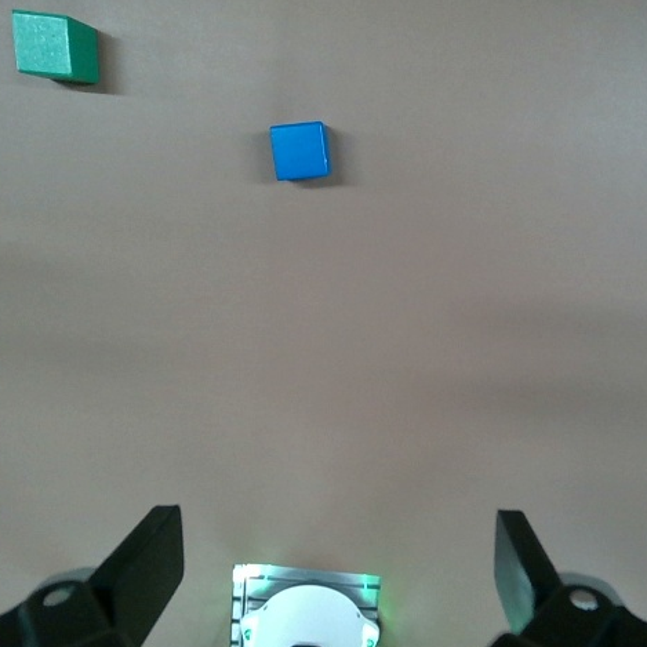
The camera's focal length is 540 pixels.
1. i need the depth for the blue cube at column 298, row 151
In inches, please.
Approximately 19.6 inches.
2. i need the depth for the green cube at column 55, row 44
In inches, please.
Approximately 18.3 inches.
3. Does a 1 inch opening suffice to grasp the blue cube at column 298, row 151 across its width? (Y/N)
N.
